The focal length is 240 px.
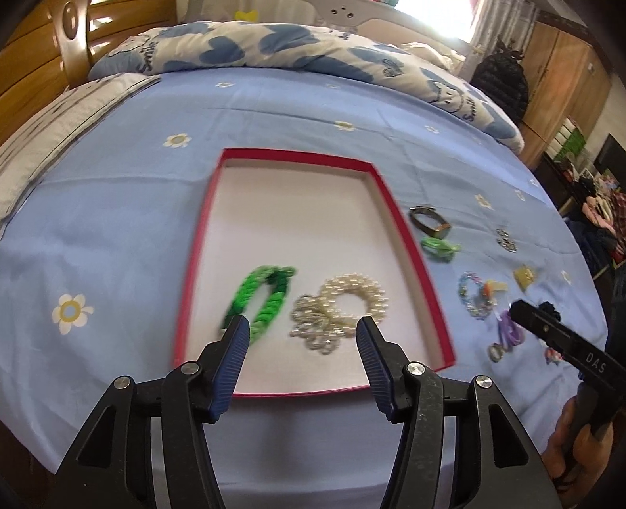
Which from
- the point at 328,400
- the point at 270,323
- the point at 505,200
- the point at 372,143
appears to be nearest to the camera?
the point at 328,400

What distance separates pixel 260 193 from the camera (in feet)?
0.915

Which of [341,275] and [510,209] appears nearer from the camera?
[341,275]

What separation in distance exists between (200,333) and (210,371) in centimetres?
10.8

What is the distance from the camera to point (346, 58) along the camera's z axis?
0.636 m

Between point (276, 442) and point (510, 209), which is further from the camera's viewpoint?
point (510, 209)

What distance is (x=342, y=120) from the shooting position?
1.515 feet

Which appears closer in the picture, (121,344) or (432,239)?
(121,344)

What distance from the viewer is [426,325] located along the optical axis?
20.6cm

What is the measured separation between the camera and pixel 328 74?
68.5cm

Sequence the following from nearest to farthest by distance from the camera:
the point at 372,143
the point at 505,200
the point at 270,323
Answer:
the point at 270,323
the point at 372,143
the point at 505,200

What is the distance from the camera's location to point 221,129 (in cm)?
35.9

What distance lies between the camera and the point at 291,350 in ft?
0.575

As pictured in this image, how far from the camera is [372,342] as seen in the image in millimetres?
94

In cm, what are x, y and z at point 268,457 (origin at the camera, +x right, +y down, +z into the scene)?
(-2.8, 13.6, 12.0)

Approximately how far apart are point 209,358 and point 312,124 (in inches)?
17.64

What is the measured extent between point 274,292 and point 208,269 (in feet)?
0.215

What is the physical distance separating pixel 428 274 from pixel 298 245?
0.433 ft

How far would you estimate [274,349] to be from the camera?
173 mm

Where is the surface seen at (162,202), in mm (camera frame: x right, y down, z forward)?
(-173, -62, 240)

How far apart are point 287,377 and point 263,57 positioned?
0.885 meters

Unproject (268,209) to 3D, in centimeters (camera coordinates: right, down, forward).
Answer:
(-4.9, -5.0, 26.5)

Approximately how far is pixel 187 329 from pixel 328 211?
0.199 m
